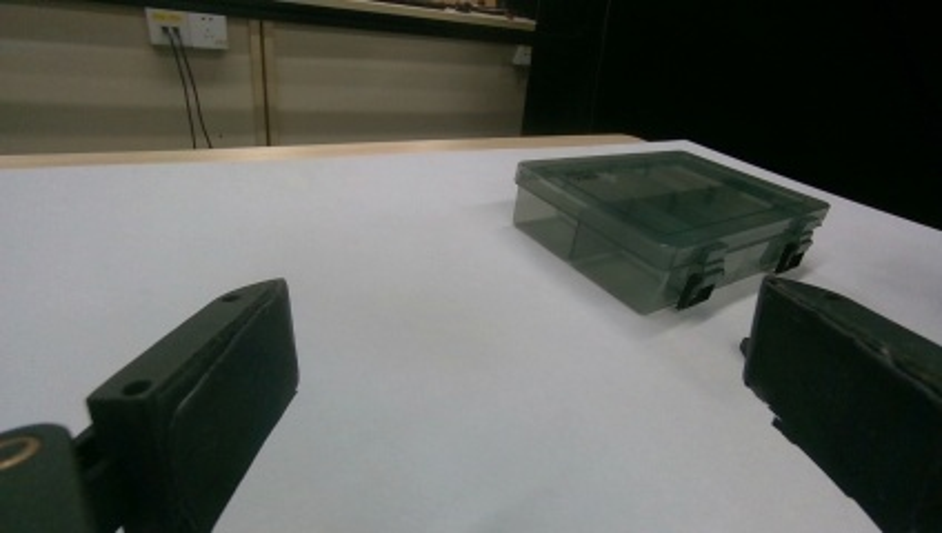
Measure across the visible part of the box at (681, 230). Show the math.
Actual span ≈ 20.6 cm
Edge pixels: (530, 237), (821, 224)
Span in pixels = √((821 - 530)² + (237 - 224)²) = 291 px
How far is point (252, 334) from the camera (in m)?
0.078
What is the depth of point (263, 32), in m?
1.306
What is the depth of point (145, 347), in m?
0.201
